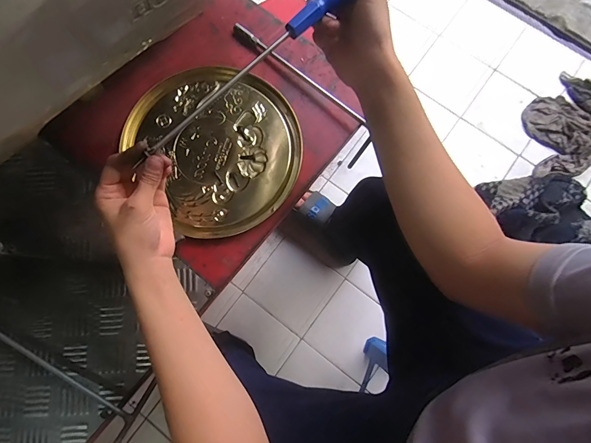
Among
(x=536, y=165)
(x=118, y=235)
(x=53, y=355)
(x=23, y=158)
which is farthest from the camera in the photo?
(x=536, y=165)

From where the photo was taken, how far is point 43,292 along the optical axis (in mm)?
434

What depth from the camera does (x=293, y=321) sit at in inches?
35.44

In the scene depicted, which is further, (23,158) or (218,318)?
(218,318)

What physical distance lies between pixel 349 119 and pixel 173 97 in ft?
0.874

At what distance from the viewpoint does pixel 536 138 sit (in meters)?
1.032

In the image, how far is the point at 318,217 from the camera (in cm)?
85.9

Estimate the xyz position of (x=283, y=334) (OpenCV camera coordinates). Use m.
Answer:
(-0.036, 0.293, 0.888)

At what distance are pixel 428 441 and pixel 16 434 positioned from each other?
48.0 cm

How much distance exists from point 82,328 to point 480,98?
1.143 meters

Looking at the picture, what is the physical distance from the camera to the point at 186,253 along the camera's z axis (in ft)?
1.524

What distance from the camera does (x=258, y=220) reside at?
0.483 m

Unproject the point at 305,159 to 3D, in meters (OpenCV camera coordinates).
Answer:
(0.012, -0.090, 0.506)

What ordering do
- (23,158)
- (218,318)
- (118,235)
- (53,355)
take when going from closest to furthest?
1. (118,235)
2. (53,355)
3. (23,158)
4. (218,318)

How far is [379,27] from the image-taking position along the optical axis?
0.342 metres

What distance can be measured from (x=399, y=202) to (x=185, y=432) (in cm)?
32.1

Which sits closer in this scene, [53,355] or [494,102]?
[53,355]

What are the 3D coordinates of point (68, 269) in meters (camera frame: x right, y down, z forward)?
(-0.313, 0.065, 0.442)

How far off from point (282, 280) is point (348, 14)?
684mm

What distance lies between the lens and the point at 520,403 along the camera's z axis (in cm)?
27.7

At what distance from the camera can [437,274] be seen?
39.7 centimetres

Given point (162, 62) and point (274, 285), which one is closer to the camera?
point (162, 62)

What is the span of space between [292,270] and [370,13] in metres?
0.680
